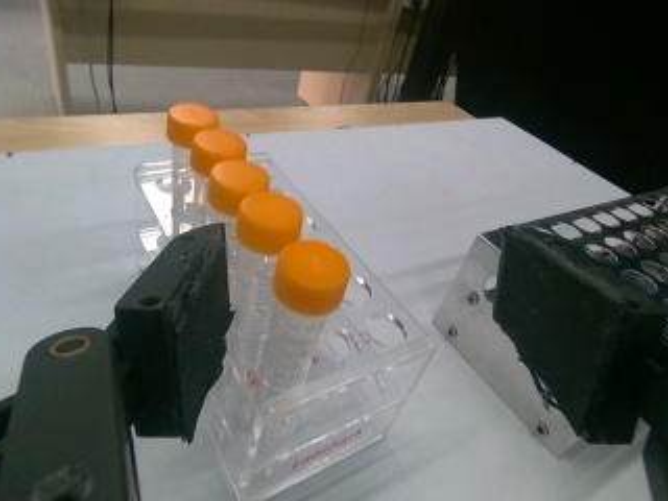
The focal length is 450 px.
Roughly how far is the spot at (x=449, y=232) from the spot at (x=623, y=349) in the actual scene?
32.3 centimeters
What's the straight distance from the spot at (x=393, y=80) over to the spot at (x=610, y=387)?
196.5 centimeters
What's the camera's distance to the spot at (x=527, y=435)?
24.6 centimeters
